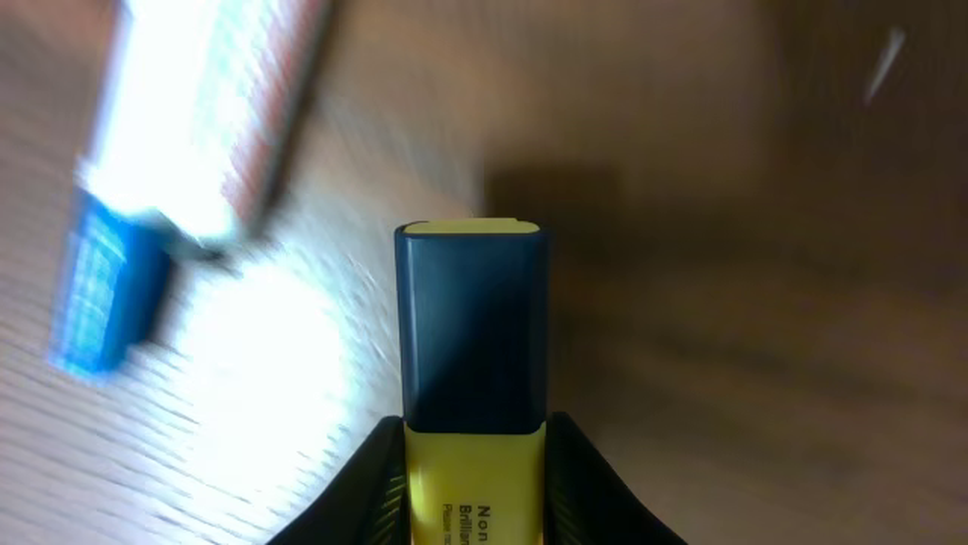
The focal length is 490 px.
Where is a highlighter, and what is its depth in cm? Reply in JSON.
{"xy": [472, 262], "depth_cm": 6.9}
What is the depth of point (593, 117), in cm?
9.8
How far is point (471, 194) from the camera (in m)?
0.102
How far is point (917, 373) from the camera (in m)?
0.108
